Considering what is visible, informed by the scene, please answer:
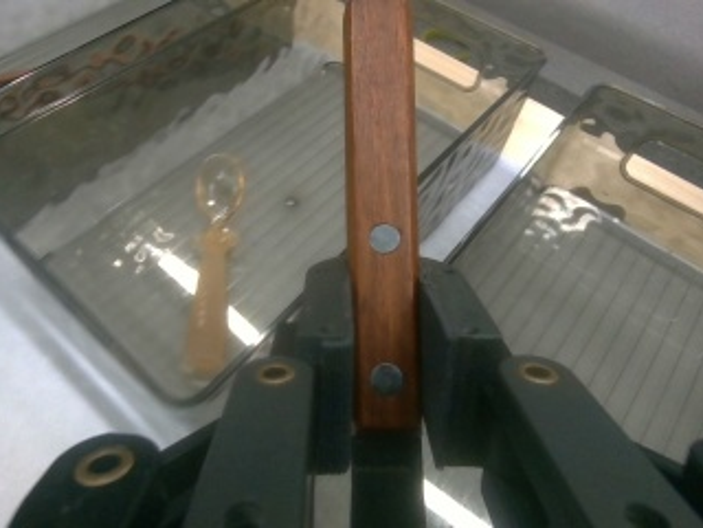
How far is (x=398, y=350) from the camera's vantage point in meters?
0.08

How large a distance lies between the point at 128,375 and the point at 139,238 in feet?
0.26

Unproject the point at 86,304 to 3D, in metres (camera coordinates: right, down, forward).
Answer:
(-0.137, 0.021, 0.242)

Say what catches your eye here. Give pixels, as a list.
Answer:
- wooden handle (378, 210)

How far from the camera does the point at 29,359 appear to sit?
0.23 metres

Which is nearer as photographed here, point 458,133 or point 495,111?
point 495,111

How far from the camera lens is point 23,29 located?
1.142 ft

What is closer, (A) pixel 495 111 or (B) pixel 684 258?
(A) pixel 495 111

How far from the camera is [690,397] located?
0.24m

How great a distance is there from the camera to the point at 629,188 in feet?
0.93

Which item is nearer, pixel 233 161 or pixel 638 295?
pixel 638 295

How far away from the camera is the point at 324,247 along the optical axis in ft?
0.90

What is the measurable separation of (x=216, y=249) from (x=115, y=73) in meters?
0.11

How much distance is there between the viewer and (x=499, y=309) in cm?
26.1

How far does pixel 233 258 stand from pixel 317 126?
11.9cm

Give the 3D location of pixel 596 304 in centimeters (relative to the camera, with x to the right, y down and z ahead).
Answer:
(13.6, 2.3, 26.8)

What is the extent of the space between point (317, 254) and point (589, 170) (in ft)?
0.57

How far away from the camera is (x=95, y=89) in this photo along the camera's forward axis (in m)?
0.24
